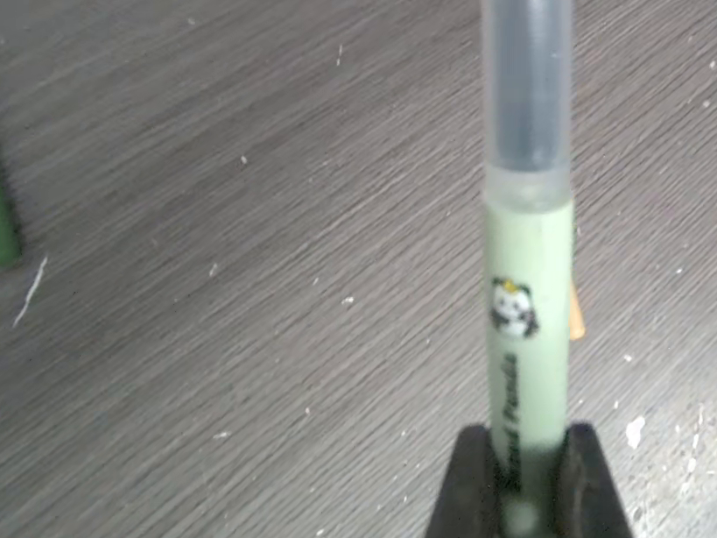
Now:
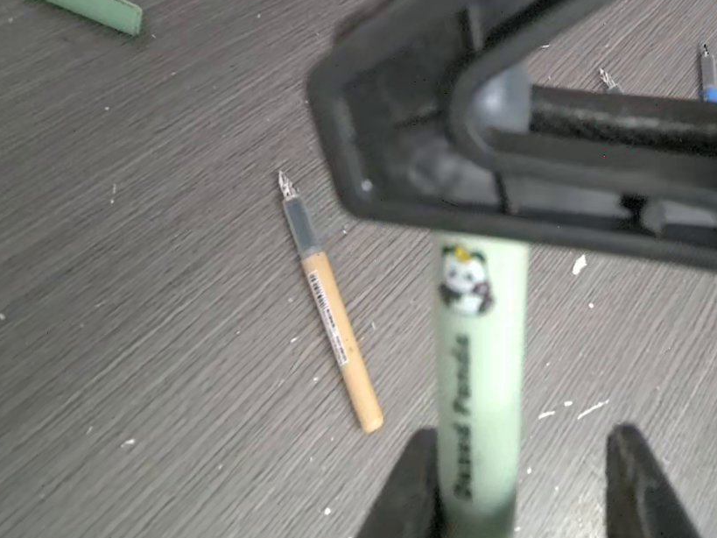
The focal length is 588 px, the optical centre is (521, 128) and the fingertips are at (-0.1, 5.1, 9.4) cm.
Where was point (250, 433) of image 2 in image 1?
[457, 314]
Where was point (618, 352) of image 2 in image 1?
out of view
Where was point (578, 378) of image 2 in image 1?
out of view
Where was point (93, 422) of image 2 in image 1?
[318, 275]
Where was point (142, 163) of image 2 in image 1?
[366, 26]
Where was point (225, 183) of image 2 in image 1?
[441, 58]
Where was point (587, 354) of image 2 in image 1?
out of view
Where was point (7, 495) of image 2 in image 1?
[248, 325]
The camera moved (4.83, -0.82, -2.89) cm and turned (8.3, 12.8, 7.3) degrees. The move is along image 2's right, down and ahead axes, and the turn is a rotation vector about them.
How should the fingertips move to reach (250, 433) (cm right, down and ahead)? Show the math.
In image 1: (457, 314)
Lens distortion: small
Corrected for the turn = (457, 314) rotated by (-8.3, -12.8, -7.3) degrees = (343, 441)
Shift in x = 343 − 250 = 93 px
Pixels from centre = 343 − 521 = -178 px
Depth = (focal length × move right − pixels from centre × move ahead) ÷ shift = (588 × 4.83 − (-178) × (-2.89)) ÷ 93 = (2840.04 − 514.42) ÷ 93 = 2325.62 ÷ 93 = 25.0 cm
Right of the camera ≈ -11.6 cm
Down from the camera ≈ 12.2 cm
From the fingertips = (right, down, depth) − fingertips = (-11.6, 12.2, 25.0) − (-0.1, 5.1, 9.4) = (-11.5, 7.1, 15.6) cm
Between the fingers? no
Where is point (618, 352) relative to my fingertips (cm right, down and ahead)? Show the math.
In image 1: out of view, so can't triangulate
Depth by eye ≈ 33.3 cm
Right of the camera ≈ 5.5 cm
Down from the camera ≈ 11.9 cm
From the fingertips = (right, down, depth) − fingertips = (5.5, 11.9, 33.3) − (-0.1, 5.1, 9.4) = (5.6, 6.8, 23.9) cm
Between the fingers? no
